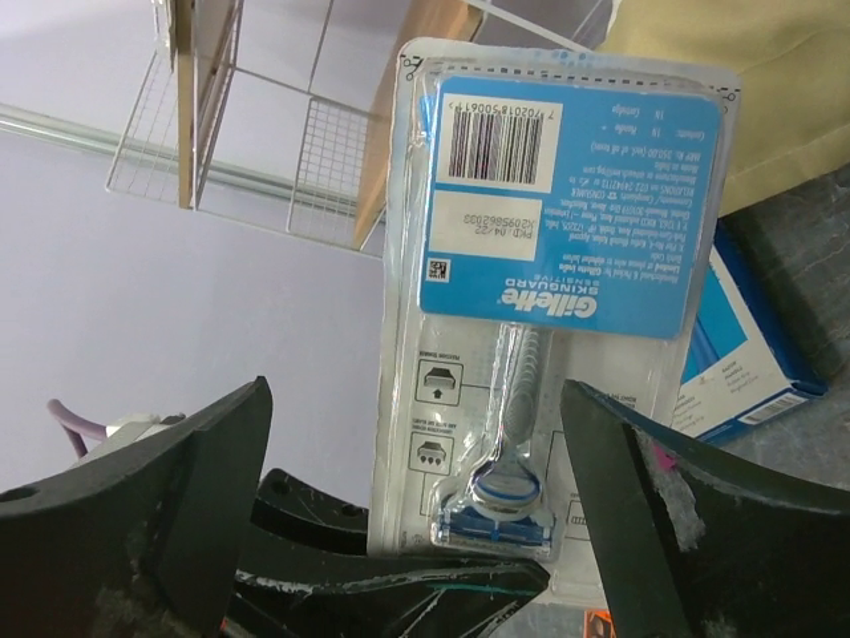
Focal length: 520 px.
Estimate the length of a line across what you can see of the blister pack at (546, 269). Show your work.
Actual size ~ 16.5 cm
Edge pixels: (514, 554), (571, 54)
Apparent size = sqrt((571 - 514)**2 + (554 - 54)**2) = 503 px
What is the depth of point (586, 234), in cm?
15.2
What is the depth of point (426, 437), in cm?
18.1
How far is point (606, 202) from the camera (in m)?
0.150
